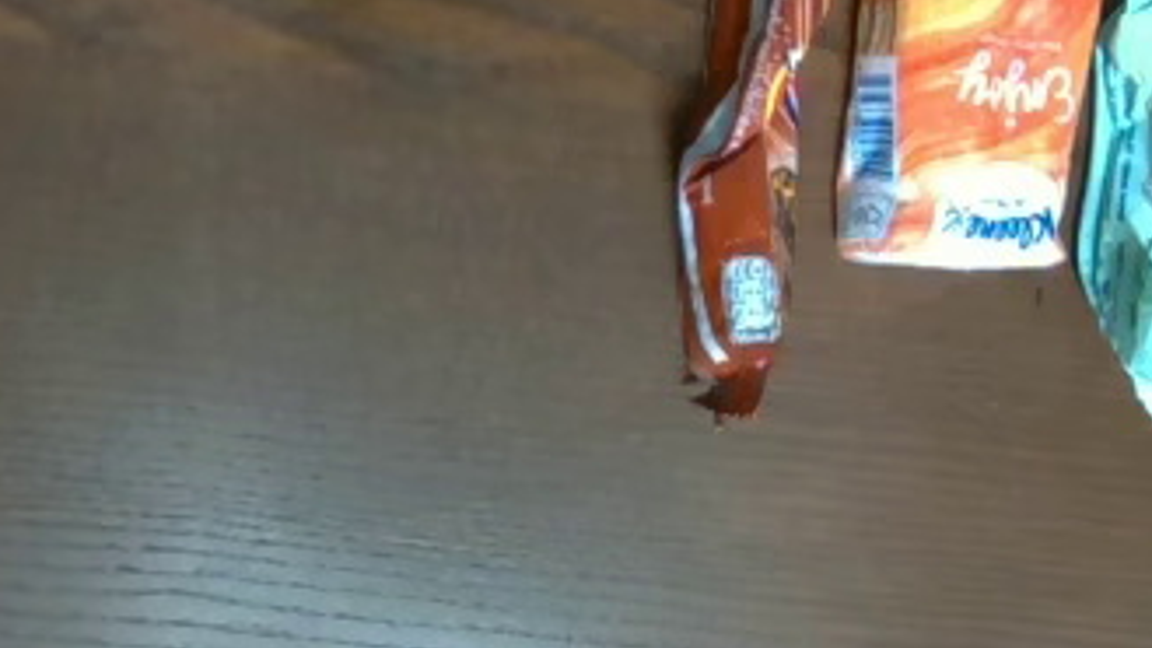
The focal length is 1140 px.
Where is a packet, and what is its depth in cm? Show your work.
Pixel: (975, 33)
Edge pixels: (851, 93), (1080, 120)
Span in pixels = √((1080 - 851)² + (120 - 93)²) = 231 px
Real span ≈ 5.3 cm
Depth = focal length × real span / span in pixels = 1140 × 5.3 / 231 = 26.2 cm
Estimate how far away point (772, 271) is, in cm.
25.6
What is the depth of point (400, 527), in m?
0.299
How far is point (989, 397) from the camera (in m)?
0.313
